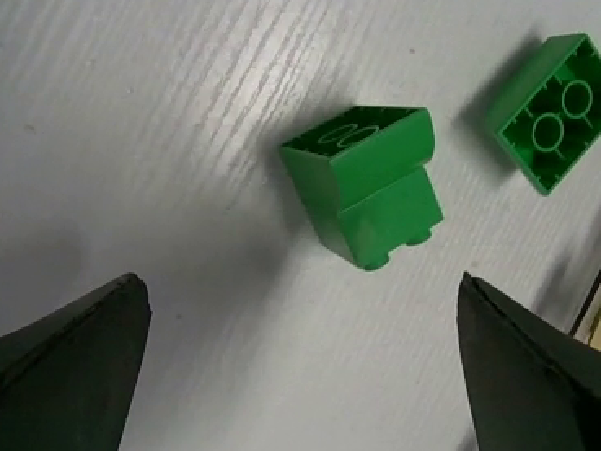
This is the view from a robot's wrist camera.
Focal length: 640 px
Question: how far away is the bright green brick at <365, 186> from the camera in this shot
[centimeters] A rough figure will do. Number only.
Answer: 18

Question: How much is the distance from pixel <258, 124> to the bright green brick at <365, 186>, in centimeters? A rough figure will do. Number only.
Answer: 5

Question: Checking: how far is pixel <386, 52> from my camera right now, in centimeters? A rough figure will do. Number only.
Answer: 21

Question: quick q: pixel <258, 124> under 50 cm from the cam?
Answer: Yes.

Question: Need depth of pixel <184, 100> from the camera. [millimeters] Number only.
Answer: 196

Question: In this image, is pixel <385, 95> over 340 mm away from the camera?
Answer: No.

